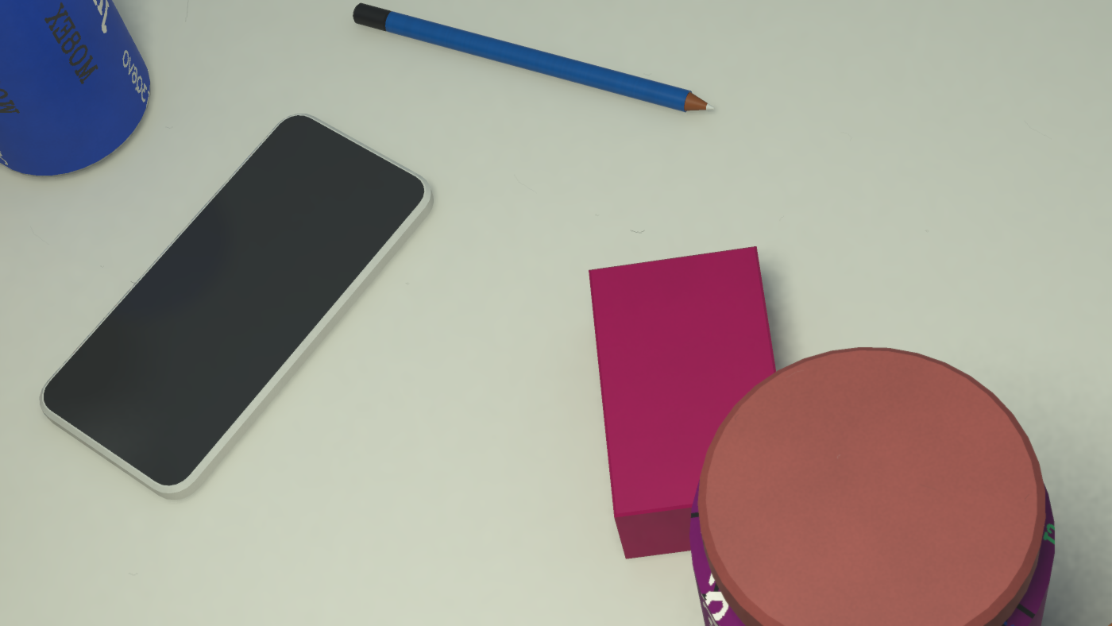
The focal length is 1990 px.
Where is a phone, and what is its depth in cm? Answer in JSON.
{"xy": [236, 304], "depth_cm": 67.5}
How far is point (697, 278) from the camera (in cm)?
62.5
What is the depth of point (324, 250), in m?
0.681
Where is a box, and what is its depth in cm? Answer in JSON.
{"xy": [673, 380], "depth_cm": 60.8}
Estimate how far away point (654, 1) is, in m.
0.725
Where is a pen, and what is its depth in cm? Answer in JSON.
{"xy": [529, 59], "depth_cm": 71.1}
